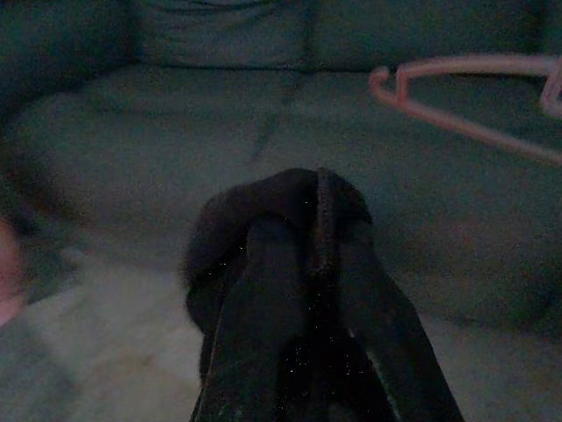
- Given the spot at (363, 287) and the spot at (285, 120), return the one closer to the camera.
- the spot at (363, 287)
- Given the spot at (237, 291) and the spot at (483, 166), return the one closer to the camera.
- the spot at (237, 291)
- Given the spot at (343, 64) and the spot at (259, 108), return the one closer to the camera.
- the spot at (259, 108)
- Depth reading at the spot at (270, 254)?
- about 7.2 centimetres
